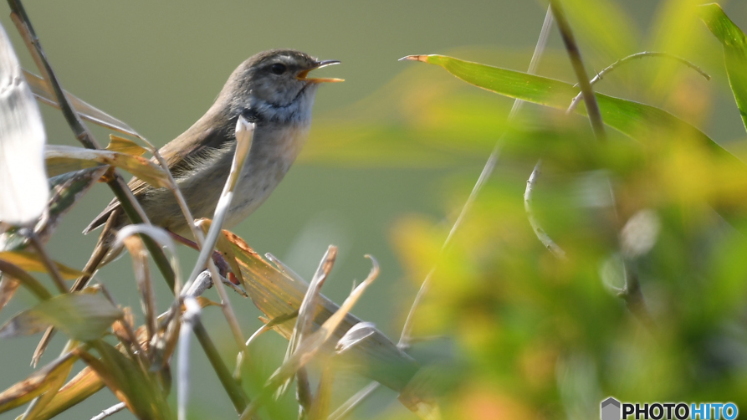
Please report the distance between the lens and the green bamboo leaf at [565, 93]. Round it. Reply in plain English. Around 33 centimeters.
